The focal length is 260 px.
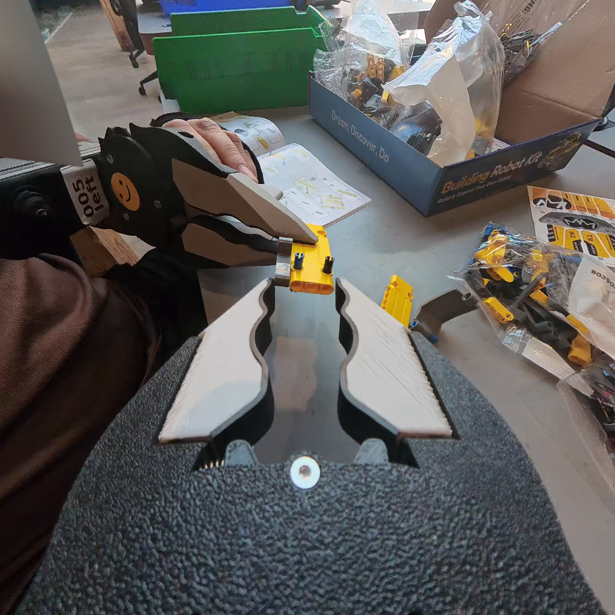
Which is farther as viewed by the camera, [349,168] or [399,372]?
[349,168]

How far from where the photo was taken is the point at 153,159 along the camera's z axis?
165 mm

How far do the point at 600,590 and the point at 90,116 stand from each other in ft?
11.87

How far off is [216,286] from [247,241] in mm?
89

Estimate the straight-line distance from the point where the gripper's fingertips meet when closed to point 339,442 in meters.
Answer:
0.11

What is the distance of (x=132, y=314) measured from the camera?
1.003ft

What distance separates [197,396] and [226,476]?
0.088ft

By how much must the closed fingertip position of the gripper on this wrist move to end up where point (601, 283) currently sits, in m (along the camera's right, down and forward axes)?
(0.231, -0.004, 0.049)

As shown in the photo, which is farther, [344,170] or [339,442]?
[344,170]

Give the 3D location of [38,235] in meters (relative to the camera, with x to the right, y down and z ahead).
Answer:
(-0.155, -0.042, 0.149)

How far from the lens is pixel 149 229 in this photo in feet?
0.65

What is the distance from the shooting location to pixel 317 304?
9.14 inches

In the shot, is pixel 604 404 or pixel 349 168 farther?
pixel 349 168

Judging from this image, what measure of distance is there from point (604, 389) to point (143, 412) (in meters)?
0.25

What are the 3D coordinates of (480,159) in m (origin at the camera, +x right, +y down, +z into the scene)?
(0.174, -0.149, 0.260)

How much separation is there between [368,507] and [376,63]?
1.616ft

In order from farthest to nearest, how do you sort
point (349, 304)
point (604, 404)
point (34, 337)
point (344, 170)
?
point (344, 170) > point (34, 337) > point (604, 404) > point (349, 304)

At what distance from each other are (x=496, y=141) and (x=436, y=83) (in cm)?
22.6

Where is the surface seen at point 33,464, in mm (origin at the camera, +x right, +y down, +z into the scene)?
(-188, 108, 177)

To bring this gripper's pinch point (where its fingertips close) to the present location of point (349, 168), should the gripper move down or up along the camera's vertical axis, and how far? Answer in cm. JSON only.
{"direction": "up", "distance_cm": 18.1}

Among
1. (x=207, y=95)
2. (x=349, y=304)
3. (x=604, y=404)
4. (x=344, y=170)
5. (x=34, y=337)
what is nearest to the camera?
(x=349, y=304)

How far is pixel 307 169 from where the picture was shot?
349mm

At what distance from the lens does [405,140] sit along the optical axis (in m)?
0.35

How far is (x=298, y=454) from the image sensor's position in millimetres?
165

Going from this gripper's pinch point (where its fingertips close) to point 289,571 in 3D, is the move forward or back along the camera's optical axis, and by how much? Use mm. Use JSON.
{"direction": "back", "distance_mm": 113}

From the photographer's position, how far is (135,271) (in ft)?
1.22

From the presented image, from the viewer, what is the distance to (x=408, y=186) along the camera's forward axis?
30.4cm
